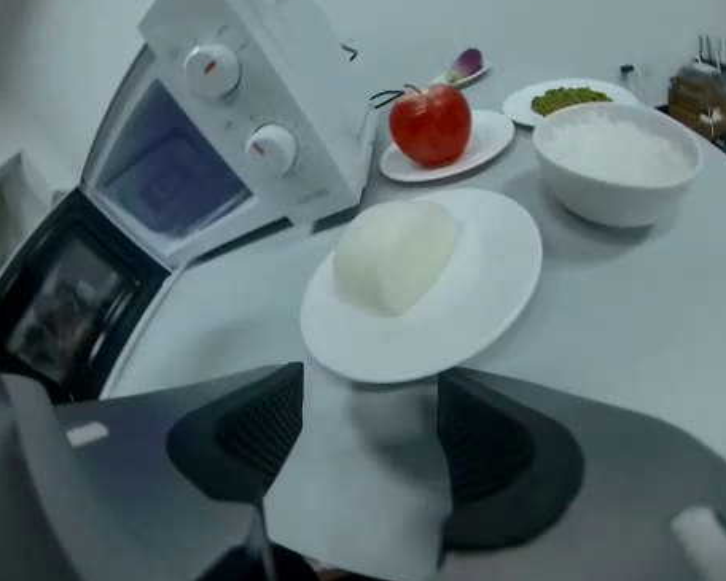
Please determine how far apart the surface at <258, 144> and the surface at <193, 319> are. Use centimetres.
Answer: approx. 25.3 cm
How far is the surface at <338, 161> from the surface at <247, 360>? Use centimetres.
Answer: approx. 19.1 cm
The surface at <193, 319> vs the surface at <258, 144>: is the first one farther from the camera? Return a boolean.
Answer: true
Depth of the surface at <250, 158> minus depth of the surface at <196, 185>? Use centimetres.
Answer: approx. -29.4 cm
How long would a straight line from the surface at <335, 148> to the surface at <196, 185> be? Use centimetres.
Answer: approx. 46.8 cm
